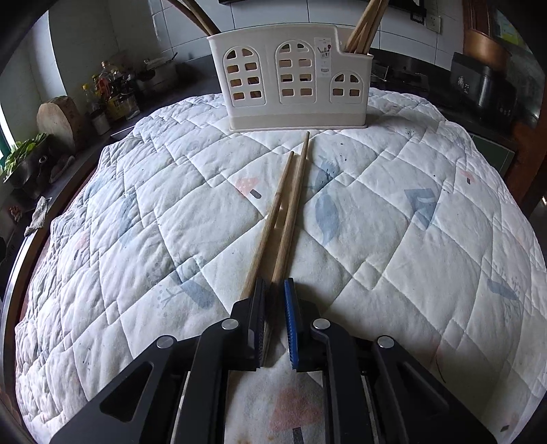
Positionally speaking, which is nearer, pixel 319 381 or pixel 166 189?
pixel 319 381

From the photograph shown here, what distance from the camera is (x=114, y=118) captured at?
0.57 metres

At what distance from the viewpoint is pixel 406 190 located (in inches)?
6.62

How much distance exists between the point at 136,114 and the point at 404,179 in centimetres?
86.3

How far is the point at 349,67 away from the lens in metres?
0.18

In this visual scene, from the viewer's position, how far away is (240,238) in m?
0.15

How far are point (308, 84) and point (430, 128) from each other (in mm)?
230

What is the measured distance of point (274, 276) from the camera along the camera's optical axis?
13.2cm

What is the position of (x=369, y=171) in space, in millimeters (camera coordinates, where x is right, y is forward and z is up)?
(97, 188, 61)

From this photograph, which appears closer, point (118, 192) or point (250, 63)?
point (250, 63)

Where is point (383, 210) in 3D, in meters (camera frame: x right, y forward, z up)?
(0.092, 0.157, 0.018)

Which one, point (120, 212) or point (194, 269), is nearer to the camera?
point (194, 269)

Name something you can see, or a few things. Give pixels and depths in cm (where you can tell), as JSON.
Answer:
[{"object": "white utensil holder", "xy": [287, 79], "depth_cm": 19.9}, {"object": "dark appliance", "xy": [482, 85]}, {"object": "quilted cloth", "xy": [393, 212], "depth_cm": 15.5}]

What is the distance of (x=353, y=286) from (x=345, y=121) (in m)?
0.22

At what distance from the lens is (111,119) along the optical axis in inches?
22.46

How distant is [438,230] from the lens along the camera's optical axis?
13.8 cm

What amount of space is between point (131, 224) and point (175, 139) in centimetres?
17.5

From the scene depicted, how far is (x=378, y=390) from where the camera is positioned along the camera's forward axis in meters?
0.05
